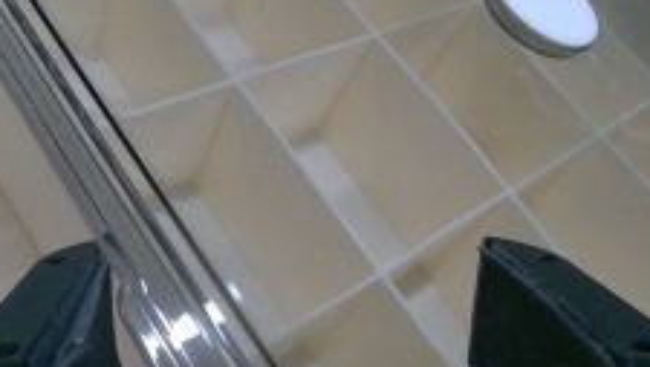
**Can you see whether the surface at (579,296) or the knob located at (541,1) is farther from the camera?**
knob located at (541,1)

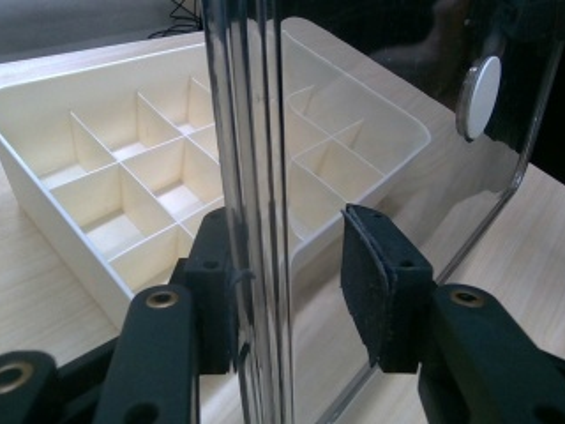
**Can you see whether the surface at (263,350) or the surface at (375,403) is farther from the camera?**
surface at (375,403)

